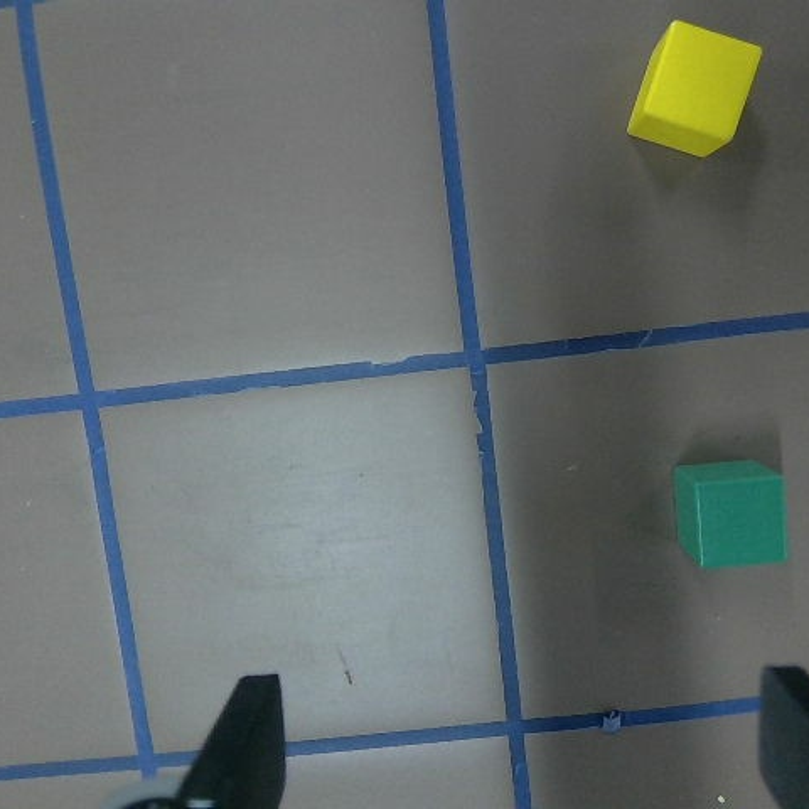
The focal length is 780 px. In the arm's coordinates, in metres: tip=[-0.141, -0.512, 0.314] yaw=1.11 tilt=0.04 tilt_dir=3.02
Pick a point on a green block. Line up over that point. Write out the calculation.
Green block: at (732, 514)
Spot straight below the gripper: (486, 462)
Offset right in the image ≈ 0.132 m
Offset up in the image ≈ -0.023 m
Image right, in the arm's axes = (cos(yaw), sin(yaw)) = (cos(1.11), sin(1.11)) = (0.445, 0.896)
Image up, in the arm's axes = (-sin(yaw), cos(yaw)) = (-0.896, 0.445)
Move = offset right × image right + offset up × image up = 0.132 × (0.445, 0.896) + (-0.023) × (-0.896, 0.445) = (0.079, 0.108) m
New position = tip + move = (-0.141, -0.512) + (0.079, 0.108) = (-0.062, -0.404) m
Length of the move = √(0.079² + 0.108²) = 0.134 m
Lined up before moving (within 0.02 m)? 0.134 ≥ 0.02, so no
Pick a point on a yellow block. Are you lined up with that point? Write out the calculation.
Yellow block: at (695, 88)
Spot straight below the gripper: (486, 462)
Offset right in the image ≈ 0.109 m
Offset up in the image ≈ 0.201 m
Image right, in the arm's axes = (cos(yaw), sin(yaw)) = (cos(1.11), sin(1.11)) = (0.445, 0.896)
Image up, in the arm's axes = (-sin(yaw), cos(yaw)) = (-0.896, 0.445)
Move = offset right × image right + offset up × image up = 0.109 × (0.445, 0.896) + 0.201 × (-0.896, 0.445) = (-0.132, 0.187) m
New position = tip + move = (-0.141, -0.512) + (-0.132, 0.187) = (-0.273, -0.325) m
Length of the move = √((-0.132)² + 0.187²) = 0.229 m
Lined up (within 0.02 m)? 0.229 ≥ 0.02, so no
